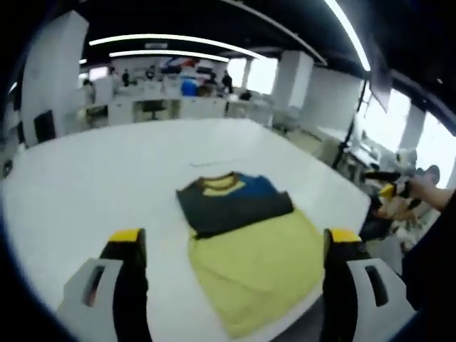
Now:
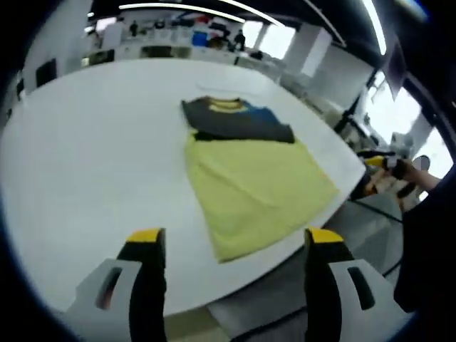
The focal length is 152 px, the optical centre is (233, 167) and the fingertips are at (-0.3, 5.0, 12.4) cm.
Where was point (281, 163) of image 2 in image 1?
[281, 243]
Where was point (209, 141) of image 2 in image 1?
[209, 238]
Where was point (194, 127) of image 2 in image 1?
[193, 228]
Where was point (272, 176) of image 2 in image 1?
[272, 261]
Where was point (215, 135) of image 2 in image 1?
[214, 232]
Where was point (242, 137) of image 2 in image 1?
[240, 224]
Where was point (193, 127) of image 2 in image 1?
[192, 227]
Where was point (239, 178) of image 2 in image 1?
[241, 274]
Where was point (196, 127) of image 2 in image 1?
[195, 228]
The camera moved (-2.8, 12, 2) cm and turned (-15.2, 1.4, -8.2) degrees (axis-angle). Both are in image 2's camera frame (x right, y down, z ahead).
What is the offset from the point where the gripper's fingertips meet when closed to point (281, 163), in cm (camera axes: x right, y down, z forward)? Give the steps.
Match in image 1: (281, 243)
Lens distortion: too large to triangulate
Estimated depth ≈ 34.9 cm
Right of the camera ≈ 11.4 cm
Down from the camera ≈ -0.8 cm
Offset = (right, down, depth) − fingertips = (11.4, -0.8, 34.9) − (-0.3, 5.0, 12.4) = (11.7, -5.8, 22.5) cm
Is that point where the fingertips would close? no
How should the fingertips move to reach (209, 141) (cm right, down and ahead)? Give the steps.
Match in image 1: (209, 238)
Lens distortion: too large to triangulate
Estimated depth ≈ 31.6 cm
Right of the camera ≈ -5.2 cm
Down from the camera ≈ -5.4 cm
Offset = (right, down, depth) − fingertips = (-5.2, -5.4, 31.6) − (-0.3, 5.0, 12.4) = (-4.9, -10.4, 19.2) cm
Is that point where the fingertips would close? no
